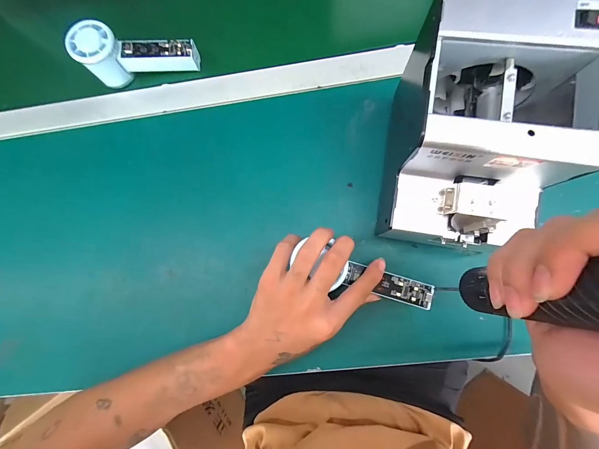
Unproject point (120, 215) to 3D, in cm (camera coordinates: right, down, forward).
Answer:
(-35.4, -1.8, 54.2)

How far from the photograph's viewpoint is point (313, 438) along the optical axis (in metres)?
0.342

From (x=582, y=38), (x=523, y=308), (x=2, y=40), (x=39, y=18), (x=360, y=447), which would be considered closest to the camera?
(x=523, y=308)

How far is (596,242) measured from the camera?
0.380 feet

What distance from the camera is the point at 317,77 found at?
367 mm

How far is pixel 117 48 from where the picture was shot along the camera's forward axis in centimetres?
34.6

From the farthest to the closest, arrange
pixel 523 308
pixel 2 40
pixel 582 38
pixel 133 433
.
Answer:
pixel 2 40 → pixel 133 433 → pixel 582 38 → pixel 523 308

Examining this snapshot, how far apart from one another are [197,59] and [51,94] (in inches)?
28.65

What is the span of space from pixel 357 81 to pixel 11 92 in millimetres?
874

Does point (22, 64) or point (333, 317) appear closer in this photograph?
point (333, 317)

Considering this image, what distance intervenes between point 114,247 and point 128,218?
0.221ft

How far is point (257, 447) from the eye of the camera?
42.8 cm

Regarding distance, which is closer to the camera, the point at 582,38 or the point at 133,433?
the point at 582,38

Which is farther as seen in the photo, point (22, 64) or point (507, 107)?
point (22, 64)

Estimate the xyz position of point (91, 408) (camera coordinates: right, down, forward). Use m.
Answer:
(-0.203, 0.179, 0.267)

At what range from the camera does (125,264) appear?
1.921 feet

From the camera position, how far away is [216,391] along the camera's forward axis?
274 mm

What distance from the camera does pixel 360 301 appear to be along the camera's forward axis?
0.861ft

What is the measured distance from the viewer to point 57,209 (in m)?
0.392

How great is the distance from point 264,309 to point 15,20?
0.975m

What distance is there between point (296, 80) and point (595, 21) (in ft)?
0.925

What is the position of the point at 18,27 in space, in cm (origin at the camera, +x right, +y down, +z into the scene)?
(-70.2, -49.4, 68.6)

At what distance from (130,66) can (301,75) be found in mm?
228
